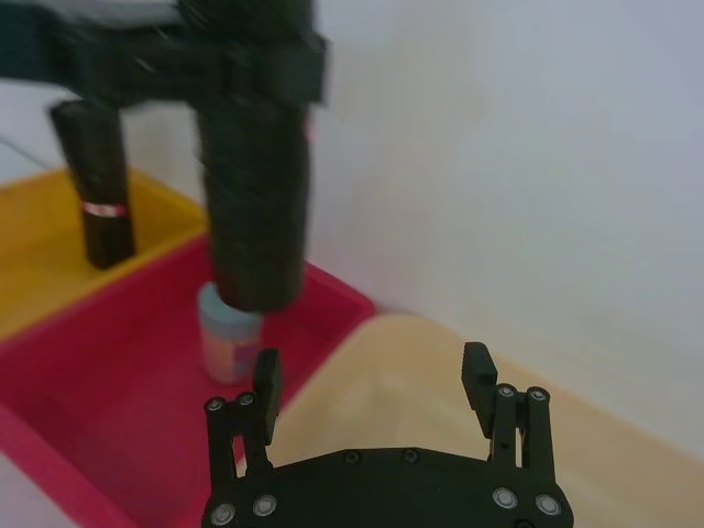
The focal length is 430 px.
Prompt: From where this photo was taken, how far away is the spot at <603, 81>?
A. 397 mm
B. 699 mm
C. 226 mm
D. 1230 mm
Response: C

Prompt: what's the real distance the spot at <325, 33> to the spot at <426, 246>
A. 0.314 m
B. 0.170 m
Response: B

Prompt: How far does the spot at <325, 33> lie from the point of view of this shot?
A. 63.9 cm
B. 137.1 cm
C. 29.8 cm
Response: C

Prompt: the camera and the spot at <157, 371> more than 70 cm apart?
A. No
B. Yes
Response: A

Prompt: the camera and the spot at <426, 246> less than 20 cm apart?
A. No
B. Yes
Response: A

